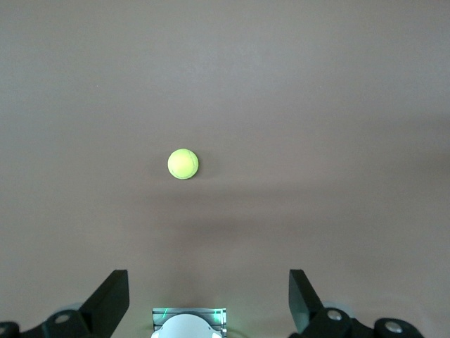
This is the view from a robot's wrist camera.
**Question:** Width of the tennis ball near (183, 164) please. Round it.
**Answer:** Approximately 7 cm.

